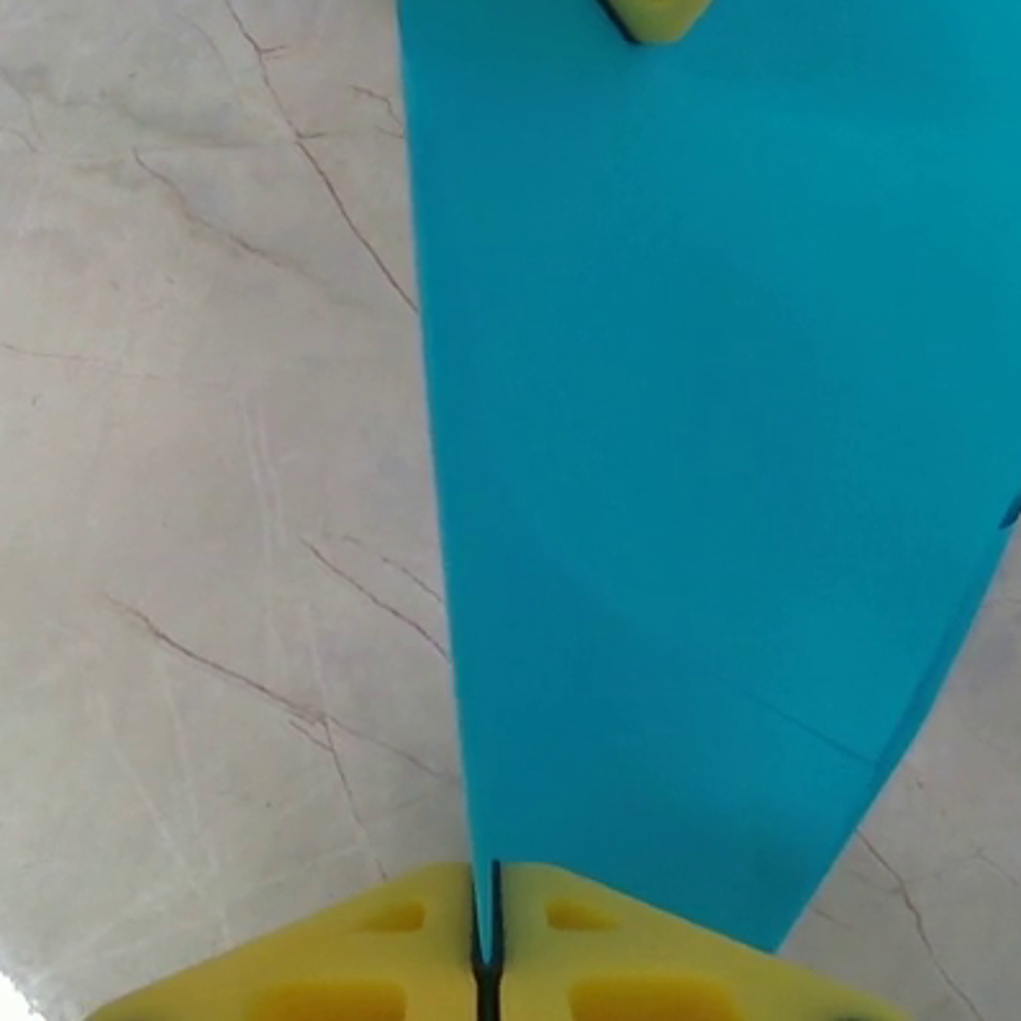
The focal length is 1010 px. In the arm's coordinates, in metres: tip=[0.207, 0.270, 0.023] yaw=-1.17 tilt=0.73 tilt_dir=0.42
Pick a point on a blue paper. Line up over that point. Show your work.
Blue paper: at (773, 275)
Going straight down, the gripper lands at: (491, 904)
Gap right in the picture ≈ 0.035 m
Gap up in the picture ≈ 0.073 m
Picture right, in the arm's axes = (cos(yaw), sin(yaw)) = (cos(-1.17), sin(-1.17)) = (0.390, -0.921)
Picture up, in the arm's axes = (-sin(yaw), cos(yaw)) = (0.921, 0.390)
Move = gap right * picture right + gap up * picture up = 0.035 * (0.390, -0.921) + 0.073 * (0.921, 0.390) = (0.081, -0.004) m
New position = tip + move = (0.207, 0.270) + (0.081, -0.004) = (0.288, 0.266) m
Distance to move = sqrt(0.081^2 + (-0.004)^2) = 0.081 m
Lined up before moving (within 0.02 m)? 0.081 >= 0.02, so no
